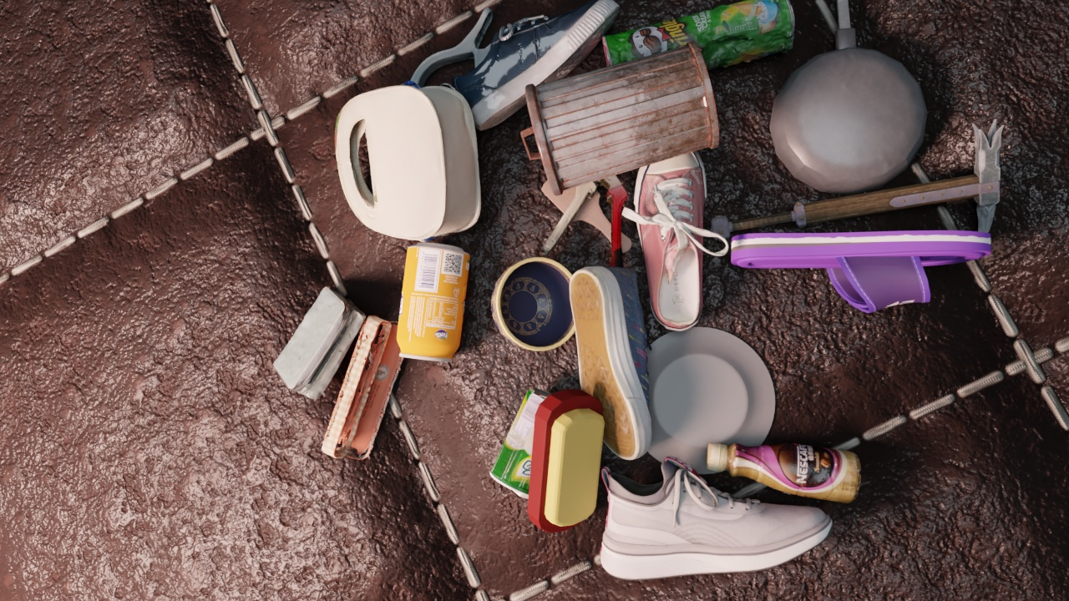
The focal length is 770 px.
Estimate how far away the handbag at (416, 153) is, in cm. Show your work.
Edges: (409, 84), (409, 240)
Actual span across the view ~ 19.5 cm
Span in pixels = 240 - 84 = 156 px
Depth = focal length * actual span / span in pixels = 770 * 19.5 / 156 = 96.2 cm
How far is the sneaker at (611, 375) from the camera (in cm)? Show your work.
Edges: (601, 266), (625, 459)
Actual span across the view ~ 23.4 cm
Span in pixels = sqrt((625 - 601)**2 + (459 - 266)**2) = 194 px
Depth = focal length * actual span / span in pixels = 770 * 23.4 / 194 = 92.9 cm
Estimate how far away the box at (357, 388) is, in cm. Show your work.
Edges: (389, 321), (342, 458)
Actual span across the view ~ 18.3 cm
Span in pixels = sqrt((389 - 342)**2 + (458 - 321)**2) = 145 px
Depth = focal length * actual span / span in pixels = 770 * 18.3 / 145 = 97.2 cm
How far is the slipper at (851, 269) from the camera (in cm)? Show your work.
Edges: (730, 258), (990, 253)
Actual span across the view ~ 29.4 cm
Span in pixels = sqrt((990 - 730)**2 + (258 - 253)**2) = 260 px
Depth = focal length * actual span / span in pixels = 770 * 29.4 / 260 = 87.1 cm
